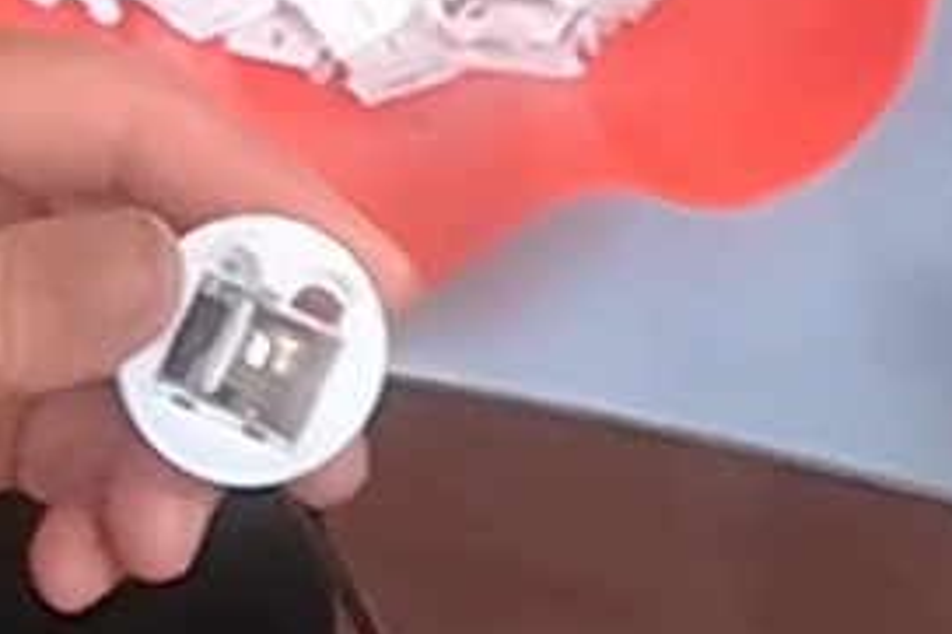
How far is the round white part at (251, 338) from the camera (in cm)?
26.4
